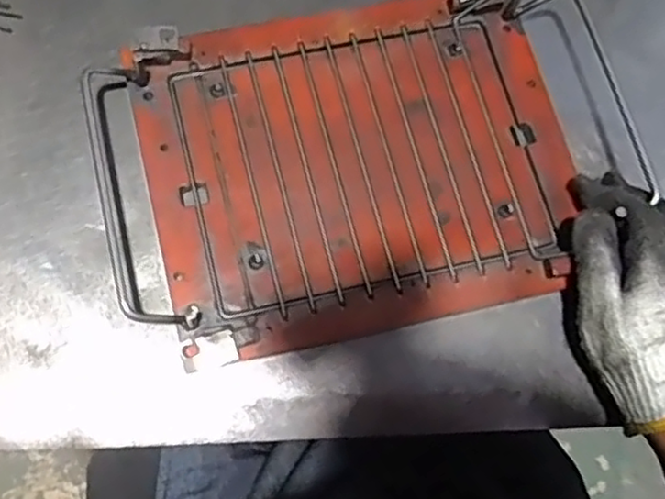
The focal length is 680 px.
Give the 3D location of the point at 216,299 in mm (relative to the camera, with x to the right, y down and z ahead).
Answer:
(-80, 34, 450)

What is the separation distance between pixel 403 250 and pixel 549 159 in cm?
13.2

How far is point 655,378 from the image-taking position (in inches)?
17.17

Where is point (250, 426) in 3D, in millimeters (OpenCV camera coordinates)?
(-56, 117, 442)

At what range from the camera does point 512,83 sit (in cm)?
53.1

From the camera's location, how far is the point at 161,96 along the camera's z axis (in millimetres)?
483

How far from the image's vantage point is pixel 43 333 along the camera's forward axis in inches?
17.21

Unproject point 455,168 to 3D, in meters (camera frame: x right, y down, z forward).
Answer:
(0.085, -0.058, 0.503)

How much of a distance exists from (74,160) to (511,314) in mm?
324

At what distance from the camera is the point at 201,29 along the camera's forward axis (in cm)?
50.9

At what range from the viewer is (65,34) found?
19.67 inches

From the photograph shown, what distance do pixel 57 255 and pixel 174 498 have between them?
0.729 ft

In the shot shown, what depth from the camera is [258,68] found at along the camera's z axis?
1.645ft

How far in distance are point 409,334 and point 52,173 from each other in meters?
0.275

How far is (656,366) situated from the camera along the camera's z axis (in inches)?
17.23

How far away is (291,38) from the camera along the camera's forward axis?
1.674 ft

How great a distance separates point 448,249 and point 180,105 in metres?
0.217
